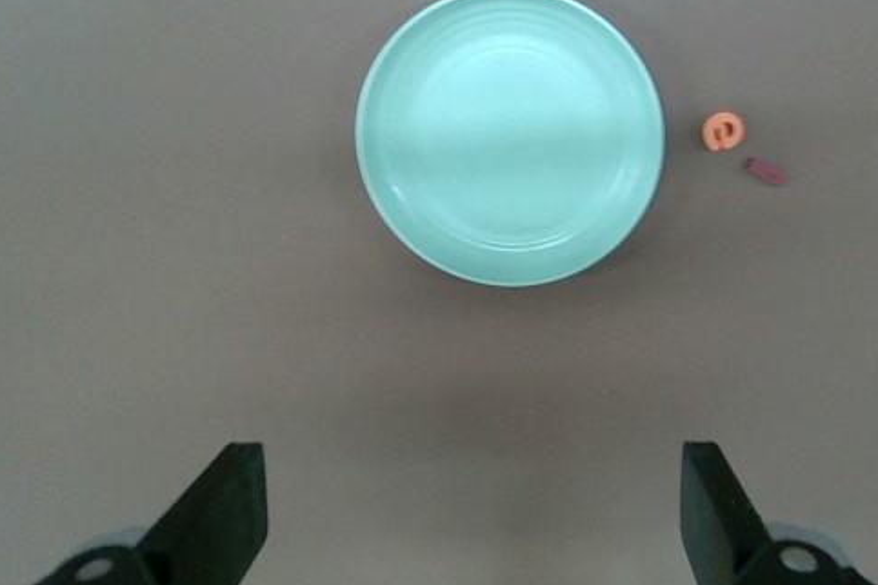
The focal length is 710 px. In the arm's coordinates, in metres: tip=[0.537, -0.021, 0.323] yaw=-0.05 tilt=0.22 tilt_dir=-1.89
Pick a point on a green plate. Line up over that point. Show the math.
Green plate: pixel (511, 137)
Spot straight below the gripper: (532, 142)
Error right in the picture ≈ -0.014 m
Error up in the picture ≈ 0.003 m
Picture right, in the arm's axes = (cos(yaw), sin(yaw)) = (cos(-0.05), sin(-0.05)) = (0.999, -0.050)
Picture up, in the arm's axes = (-sin(yaw), cos(yaw)) = (0.050, 0.999)
Move = error right × picture right + error up × picture up = -0.014 × (0.999, -0.050) + 0.003 × (0.050, 0.999) = (-0.014, 0.004) m
Target = tip + move = (0.537, -0.021) + (-0.014, 0.004) = (0.523, -0.017) m
Distance to move = √((-0.014)² + 0.004²) = 0.015 m
Lined up already (within 0.02 m)? 0.015 < 0.02, so yes
